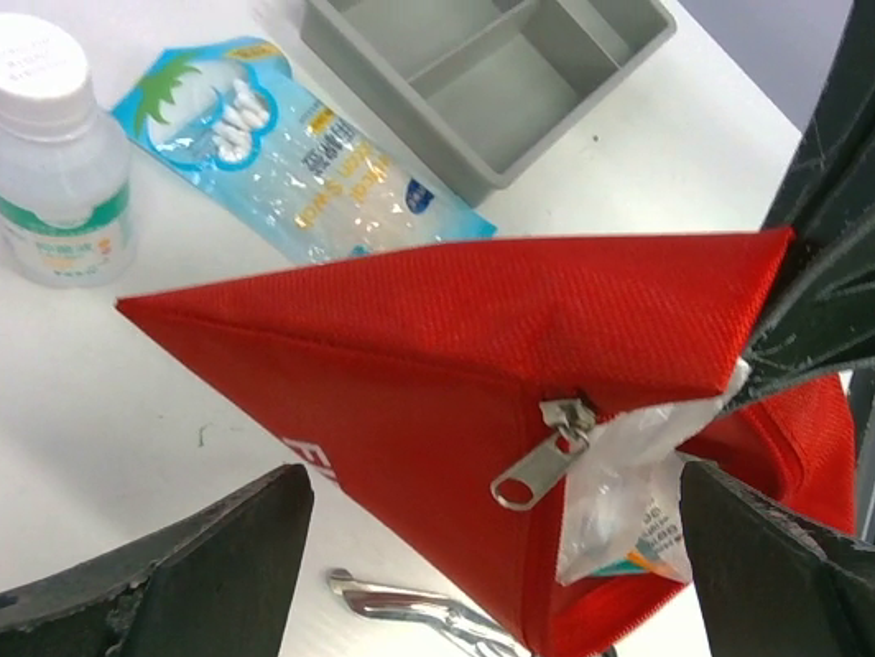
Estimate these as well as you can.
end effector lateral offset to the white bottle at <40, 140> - 0.134 m left
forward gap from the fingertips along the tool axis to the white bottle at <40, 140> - 0.099 m
